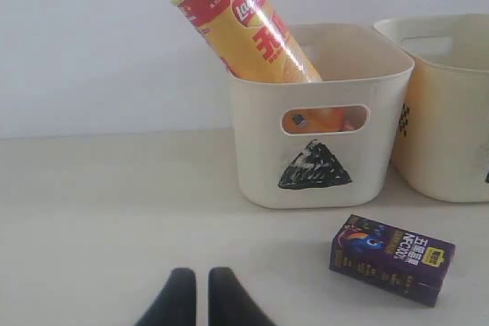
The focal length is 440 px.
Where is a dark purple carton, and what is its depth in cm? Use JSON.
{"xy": [392, 258], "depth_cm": 35.9}
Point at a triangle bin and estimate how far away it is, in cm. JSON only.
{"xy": [260, 135], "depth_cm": 43.7}
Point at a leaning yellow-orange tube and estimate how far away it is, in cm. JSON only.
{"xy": [255, 41], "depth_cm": 42.1}
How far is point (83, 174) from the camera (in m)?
0.60
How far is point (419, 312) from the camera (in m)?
0.35
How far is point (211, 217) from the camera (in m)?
0.49
